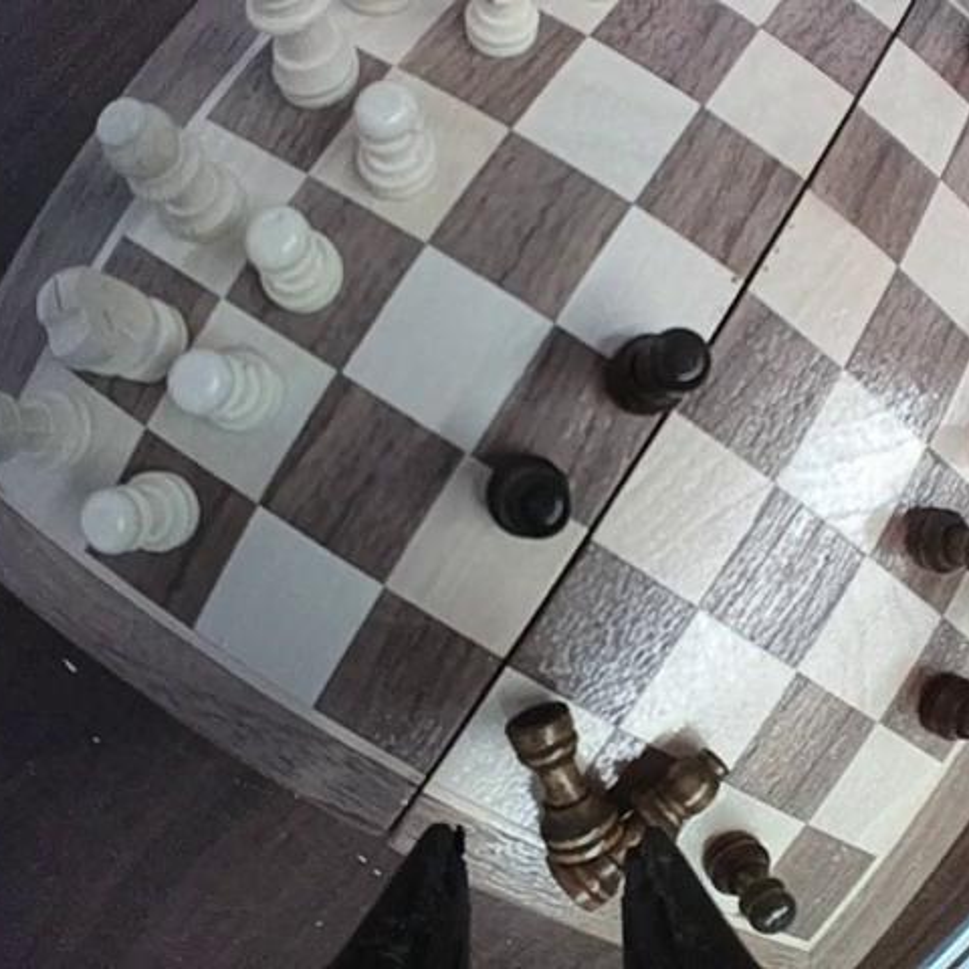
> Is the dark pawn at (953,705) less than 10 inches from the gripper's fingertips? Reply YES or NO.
YES
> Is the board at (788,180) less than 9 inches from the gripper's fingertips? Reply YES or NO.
YES
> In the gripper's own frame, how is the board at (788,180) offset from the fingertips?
2.1 inches to the right; 3.8 inches up; 3.4 inches forward
